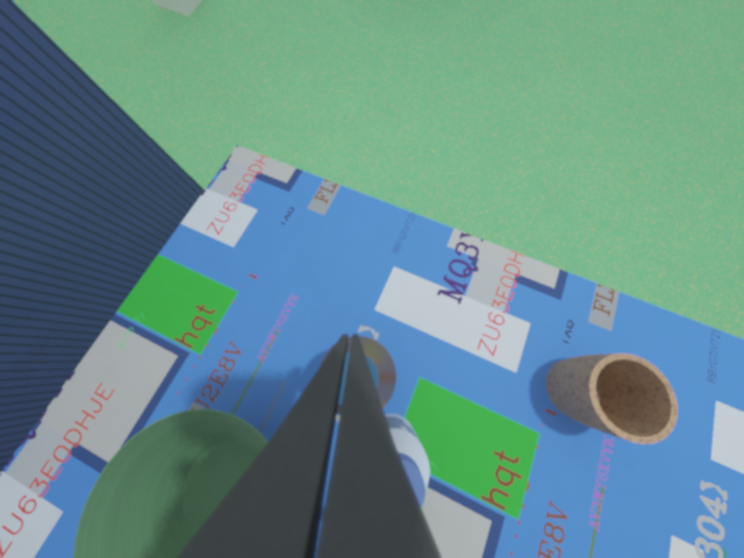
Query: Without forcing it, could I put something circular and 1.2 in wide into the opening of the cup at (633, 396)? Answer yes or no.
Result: yes
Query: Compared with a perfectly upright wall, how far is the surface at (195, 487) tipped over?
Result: approx. 90 deg
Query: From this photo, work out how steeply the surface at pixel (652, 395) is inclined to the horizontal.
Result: approx. 89 deg
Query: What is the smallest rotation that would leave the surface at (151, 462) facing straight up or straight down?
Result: approx. 57 deg
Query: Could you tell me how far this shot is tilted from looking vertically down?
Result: approx. 17 deg
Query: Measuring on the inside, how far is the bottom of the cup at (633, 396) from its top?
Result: approx. 2.2 in
